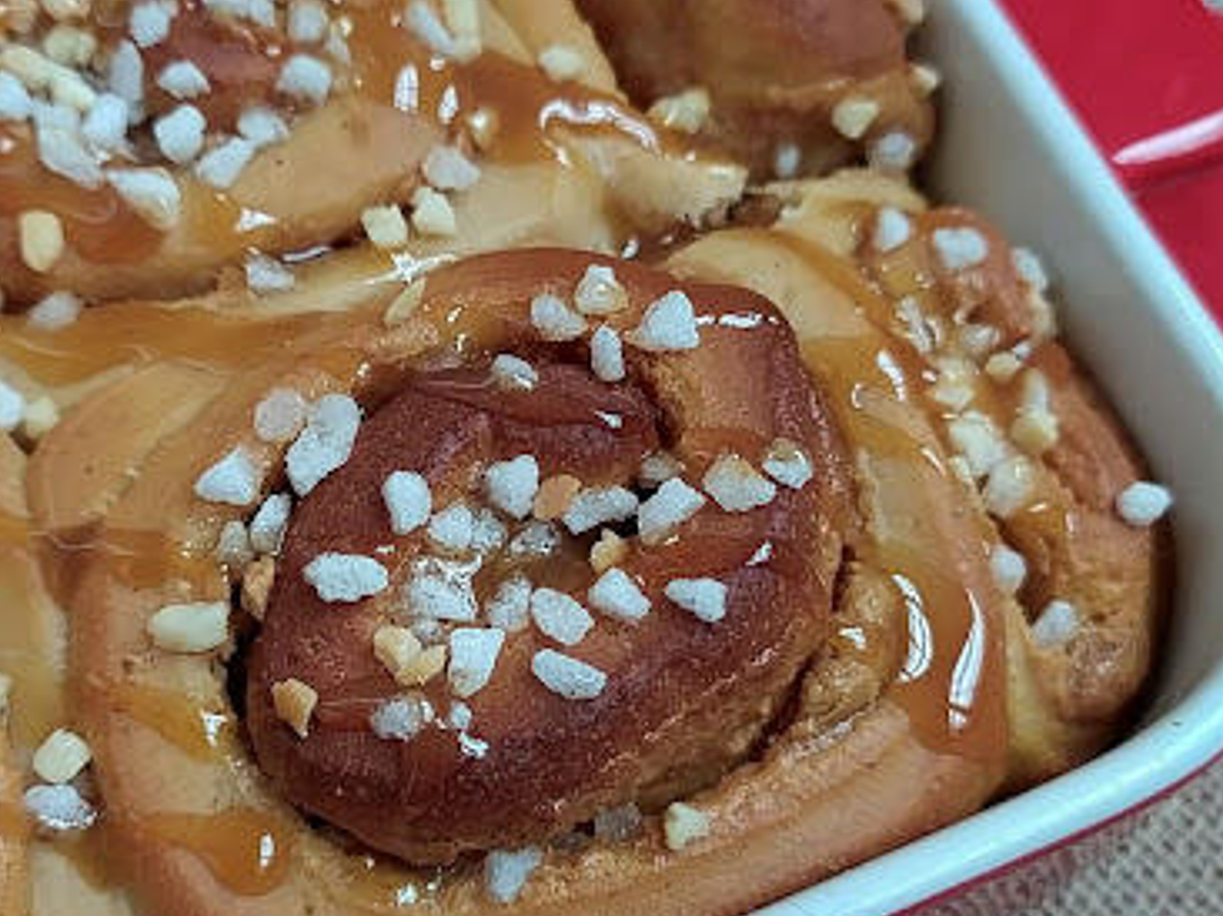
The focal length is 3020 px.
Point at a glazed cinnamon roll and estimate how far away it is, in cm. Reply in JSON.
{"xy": [519, 640], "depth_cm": 27.5}
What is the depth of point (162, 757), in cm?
28.0
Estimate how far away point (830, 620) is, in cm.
29.1
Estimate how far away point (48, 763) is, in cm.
28.1
